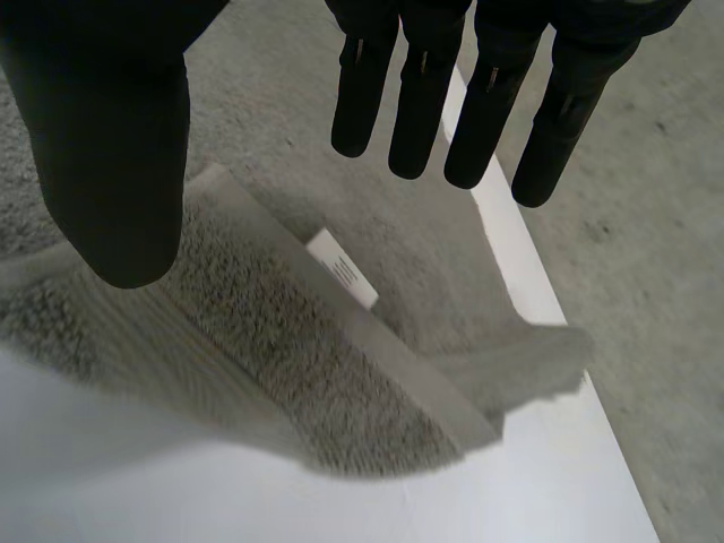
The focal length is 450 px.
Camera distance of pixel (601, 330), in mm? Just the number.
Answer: 488
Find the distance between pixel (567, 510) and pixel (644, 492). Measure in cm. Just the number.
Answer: 20.5
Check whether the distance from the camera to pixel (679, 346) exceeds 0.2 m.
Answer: yes
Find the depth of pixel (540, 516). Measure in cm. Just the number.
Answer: 28.7
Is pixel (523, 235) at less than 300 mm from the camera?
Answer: no
